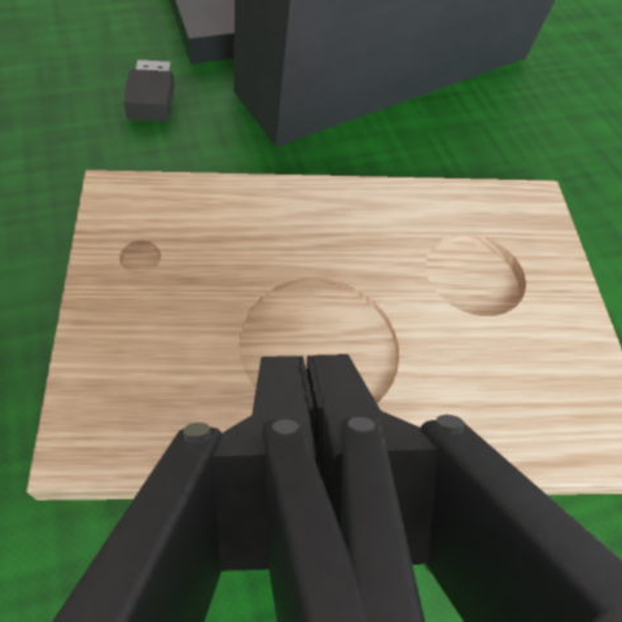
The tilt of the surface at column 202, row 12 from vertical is 90 degrees.
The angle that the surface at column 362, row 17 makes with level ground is 90 degrees.
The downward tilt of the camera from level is 58 degrees.
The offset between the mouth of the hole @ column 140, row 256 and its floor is 0.4 centimetres.
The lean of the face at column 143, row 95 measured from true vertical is 88 degrees.
